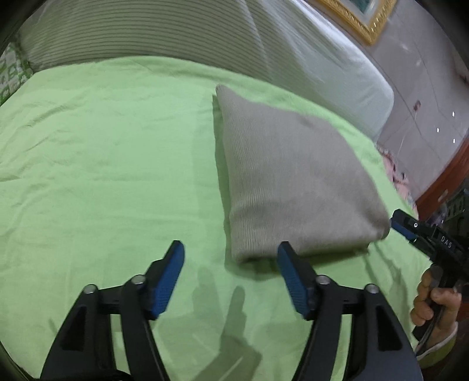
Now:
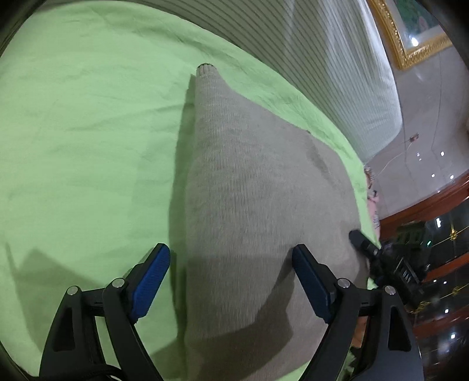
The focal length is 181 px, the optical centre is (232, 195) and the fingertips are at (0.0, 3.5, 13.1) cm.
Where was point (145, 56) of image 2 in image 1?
[182, 88]
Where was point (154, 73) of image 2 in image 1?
[190, 96]
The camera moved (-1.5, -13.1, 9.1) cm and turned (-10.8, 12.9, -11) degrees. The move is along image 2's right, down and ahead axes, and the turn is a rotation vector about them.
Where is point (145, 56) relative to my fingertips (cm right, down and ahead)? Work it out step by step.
Same point in image 1: (182, 88)
Lens distortion: large, but it has little effect on this depth
Without the rotation = (182, 88) rotated by (10.8, -12.9, 11) degrees = (154, 8)
Disparity in y = 8 - 56 = -48 px
Pixels from centre = 8 - 195 = -187 px
Depth = (focal length * move down - pixels from centre * move ahead) / disparity = (181 * (-13.1) - (-187) * 9.1) / (-48) = (-2371.1 - (-1701.7)) / (-48) = -669.4 / (-48) = 13.9 cm
Right of the camera ~ -9.8 cm
Down from the camera ~ -15.7 cm
Offset = (right, down, depth) - fingertips = (-9.8, -15.7, 13.9) - (0.0, 3.5, 13.1) = (-9.8, -19.2, 0.8) cm
If I closed now, would that point be between the fingertips? no
